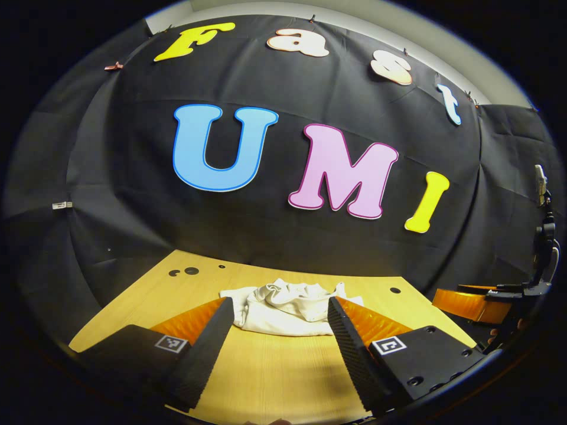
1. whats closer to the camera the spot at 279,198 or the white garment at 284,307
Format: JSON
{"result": "white garment at 284,307"}
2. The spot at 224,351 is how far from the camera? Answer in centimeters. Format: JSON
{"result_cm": 30.4}
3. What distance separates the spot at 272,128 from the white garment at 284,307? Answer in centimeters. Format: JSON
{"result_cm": 60.6}
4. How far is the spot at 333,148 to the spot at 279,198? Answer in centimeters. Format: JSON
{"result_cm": 24.5}
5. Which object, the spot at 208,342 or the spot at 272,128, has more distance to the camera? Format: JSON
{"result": "spot at 272,128"}
